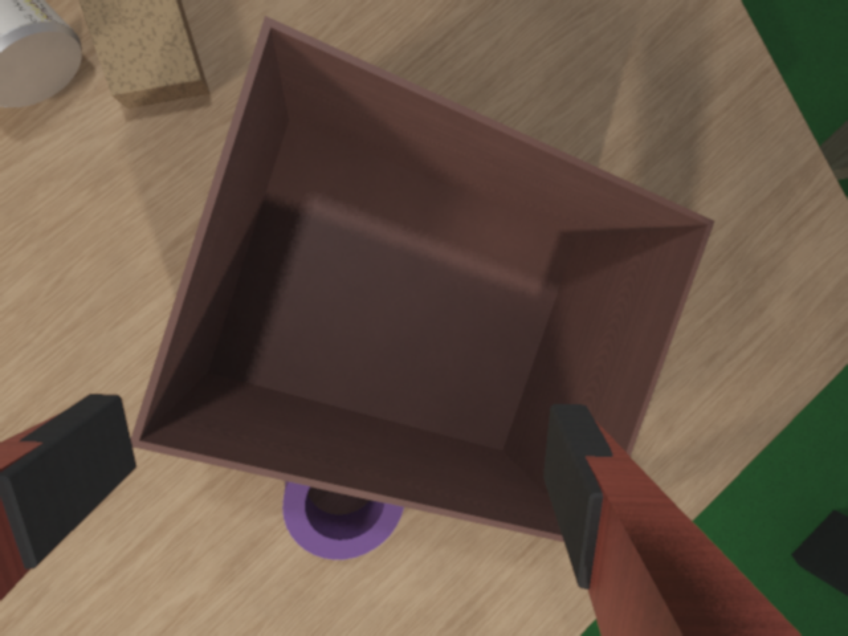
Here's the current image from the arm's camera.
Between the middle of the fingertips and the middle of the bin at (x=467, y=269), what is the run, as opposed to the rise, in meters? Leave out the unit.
0.084

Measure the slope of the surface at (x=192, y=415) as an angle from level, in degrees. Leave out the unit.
90

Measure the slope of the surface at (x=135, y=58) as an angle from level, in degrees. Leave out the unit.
0

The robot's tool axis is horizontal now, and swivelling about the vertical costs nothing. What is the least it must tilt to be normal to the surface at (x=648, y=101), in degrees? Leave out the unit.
90

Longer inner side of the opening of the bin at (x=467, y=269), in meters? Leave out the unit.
0.320

